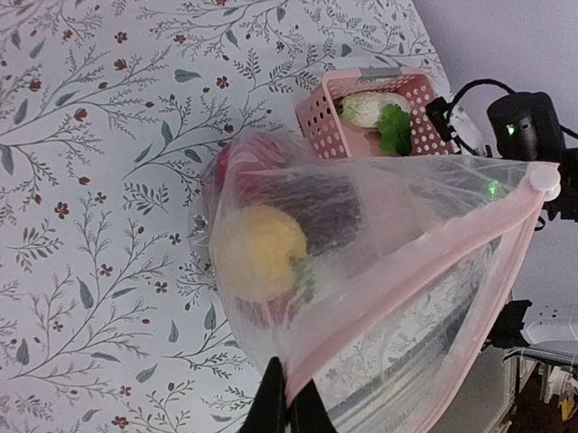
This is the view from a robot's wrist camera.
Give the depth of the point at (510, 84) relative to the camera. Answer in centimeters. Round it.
48 centimeters.
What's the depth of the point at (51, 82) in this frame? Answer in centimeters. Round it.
26 centimeters from the camera.
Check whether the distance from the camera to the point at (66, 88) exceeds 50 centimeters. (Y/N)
N.
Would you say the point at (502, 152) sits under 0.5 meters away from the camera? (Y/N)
Y.
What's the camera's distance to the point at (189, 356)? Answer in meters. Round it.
It's roughly 0.31 meters from the lens.
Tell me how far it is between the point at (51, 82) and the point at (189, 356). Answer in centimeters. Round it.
About 35 centimeters apart.
